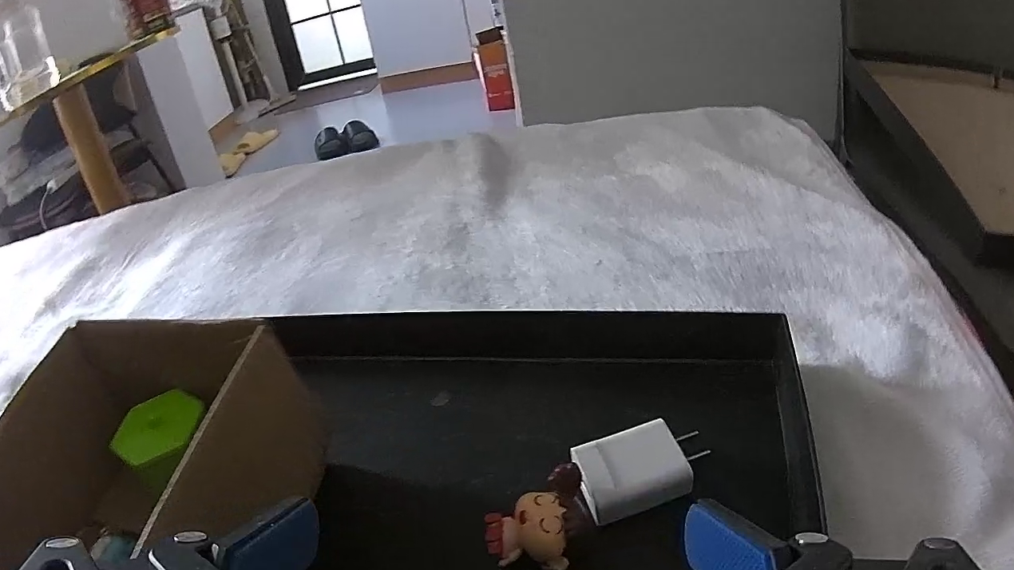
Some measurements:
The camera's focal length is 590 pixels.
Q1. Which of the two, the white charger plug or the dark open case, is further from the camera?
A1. The dark open case lies farther out.

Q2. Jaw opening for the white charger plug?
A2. 0.045 meters or so.

